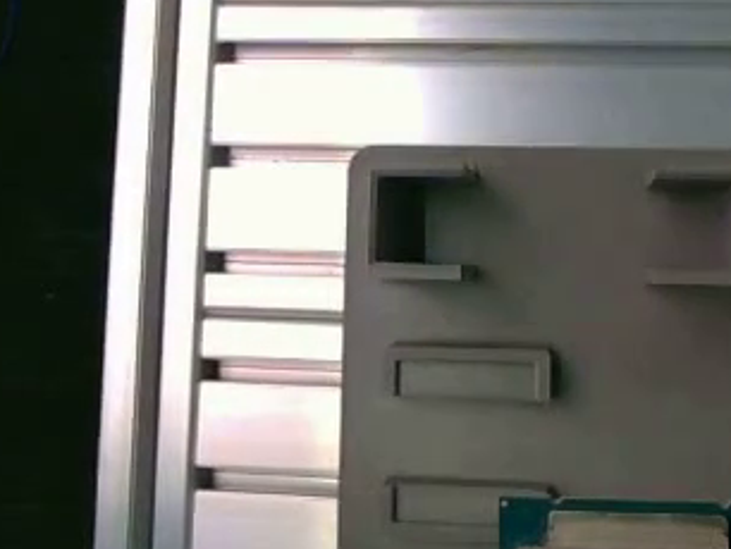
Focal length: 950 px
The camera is 341 mm above the table.
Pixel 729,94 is 0 mm above the table.
